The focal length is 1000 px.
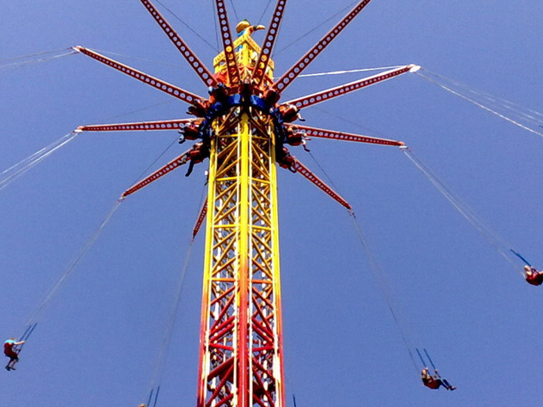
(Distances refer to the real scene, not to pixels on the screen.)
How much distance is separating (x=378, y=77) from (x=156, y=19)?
33.3 ft

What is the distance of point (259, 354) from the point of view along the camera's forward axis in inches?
1462

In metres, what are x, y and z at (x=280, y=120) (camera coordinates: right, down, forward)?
(0.36, -3.60, 44.08)

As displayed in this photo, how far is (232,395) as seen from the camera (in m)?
35.5

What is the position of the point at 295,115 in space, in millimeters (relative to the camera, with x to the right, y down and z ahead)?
(1054, -3878, 44773)

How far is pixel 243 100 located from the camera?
43.4 m

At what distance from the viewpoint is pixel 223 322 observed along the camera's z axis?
38.1 metres

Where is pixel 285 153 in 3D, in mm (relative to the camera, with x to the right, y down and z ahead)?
(599, -2209, 44816)

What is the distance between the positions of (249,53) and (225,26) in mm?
5477

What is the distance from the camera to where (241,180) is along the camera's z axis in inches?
1618

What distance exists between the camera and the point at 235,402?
34.3m

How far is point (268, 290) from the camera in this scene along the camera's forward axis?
129 ft

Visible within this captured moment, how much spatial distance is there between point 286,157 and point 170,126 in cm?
537

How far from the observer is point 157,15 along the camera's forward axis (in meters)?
43.2

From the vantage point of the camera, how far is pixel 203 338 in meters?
37.8
